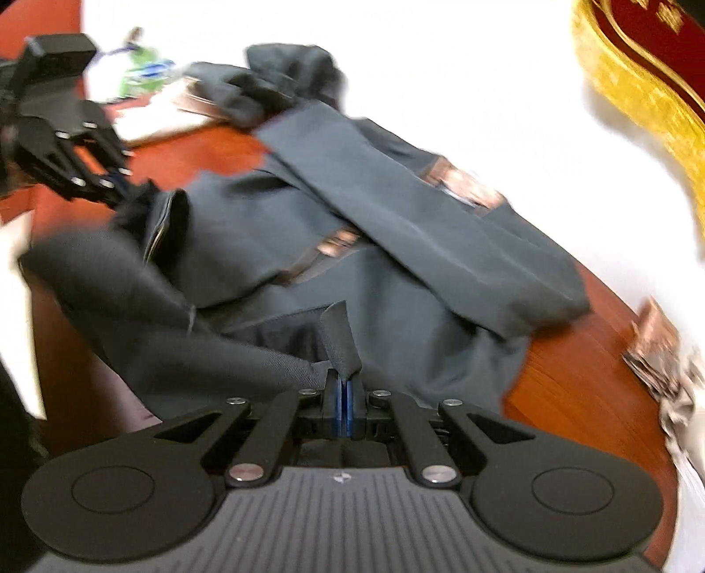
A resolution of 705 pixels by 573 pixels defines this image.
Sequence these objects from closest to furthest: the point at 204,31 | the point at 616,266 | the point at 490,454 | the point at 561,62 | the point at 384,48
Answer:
the point at 490,454
the point at 561,62
the point at 616,266
the point at 384,48
the point at 204,31

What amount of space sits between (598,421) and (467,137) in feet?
1.692

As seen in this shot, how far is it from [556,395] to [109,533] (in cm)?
36.7

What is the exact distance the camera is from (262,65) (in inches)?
25.41

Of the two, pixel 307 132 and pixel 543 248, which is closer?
pixel 543 248

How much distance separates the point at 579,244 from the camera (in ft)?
1.503

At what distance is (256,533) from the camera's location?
0.039 metres

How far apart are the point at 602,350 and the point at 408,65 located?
23.96 inches

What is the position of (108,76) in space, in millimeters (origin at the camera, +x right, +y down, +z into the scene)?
(-1522, -1469, 1366)

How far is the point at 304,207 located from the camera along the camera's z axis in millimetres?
393

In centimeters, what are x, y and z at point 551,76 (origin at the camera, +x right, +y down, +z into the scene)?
(33.3, -35.6, 35.0)

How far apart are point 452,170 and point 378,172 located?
0.723 feet

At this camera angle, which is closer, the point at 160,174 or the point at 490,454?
the point at 490,454

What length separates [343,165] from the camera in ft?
1.313

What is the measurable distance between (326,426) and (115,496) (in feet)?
0.196

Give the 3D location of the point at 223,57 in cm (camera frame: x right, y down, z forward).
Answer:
(-44.5, -92.2, 93.9)

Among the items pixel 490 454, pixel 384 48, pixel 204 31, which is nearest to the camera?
pixel 490 454

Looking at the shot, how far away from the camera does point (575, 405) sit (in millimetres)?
276

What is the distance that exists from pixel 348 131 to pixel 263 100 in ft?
0.972

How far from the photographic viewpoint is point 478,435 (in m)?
0.068

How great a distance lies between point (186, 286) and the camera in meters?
0.271

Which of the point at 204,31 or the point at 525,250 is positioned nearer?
the point at 525,250

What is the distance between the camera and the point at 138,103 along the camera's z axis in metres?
0.682
